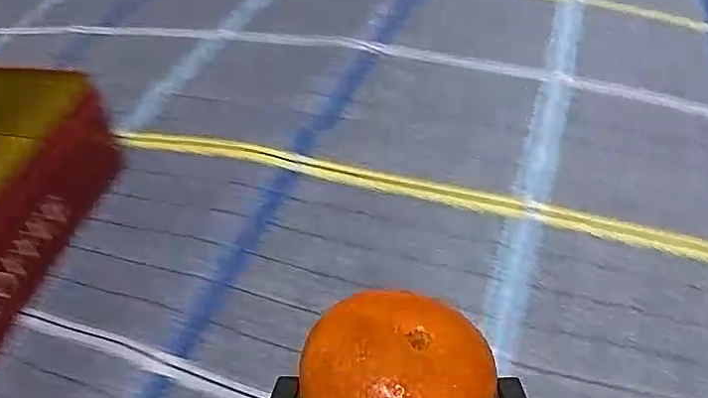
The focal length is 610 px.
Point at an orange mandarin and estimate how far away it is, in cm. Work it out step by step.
Pixel: (398, 385)
Opposite edges: (299, 385), (496, 385)
Span in pixels = 496 - 299 = 197 px
True span: about 3.5 cm
Distance from the camera = focal length * true span / span in pixels = 610 * 3.5 / 197 = 10.8 cm
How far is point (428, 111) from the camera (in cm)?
29.2
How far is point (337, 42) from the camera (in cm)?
34.2
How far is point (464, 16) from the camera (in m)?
0.361
